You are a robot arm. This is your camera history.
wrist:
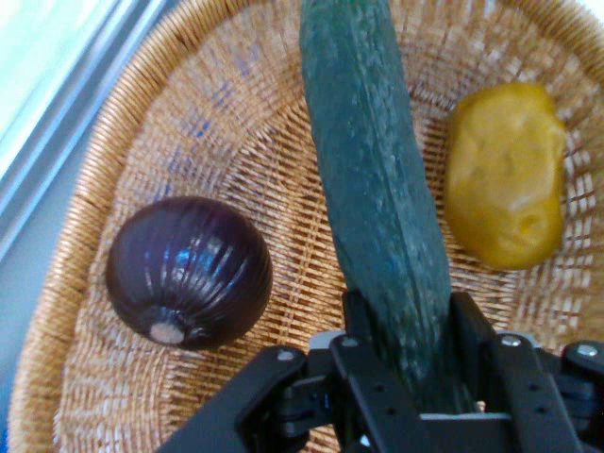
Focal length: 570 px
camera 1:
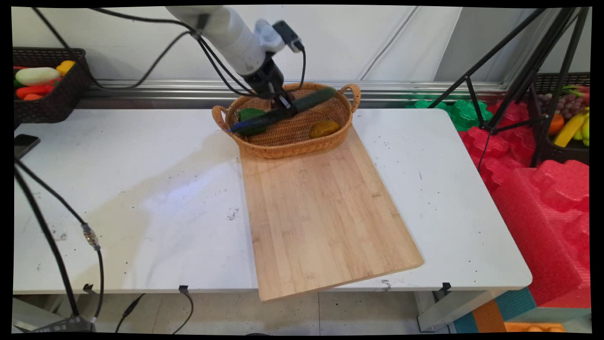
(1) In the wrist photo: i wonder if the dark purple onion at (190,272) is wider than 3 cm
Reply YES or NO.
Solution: YES.
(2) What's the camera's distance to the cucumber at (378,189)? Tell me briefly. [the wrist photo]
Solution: Its depth is about 16.8 cm.
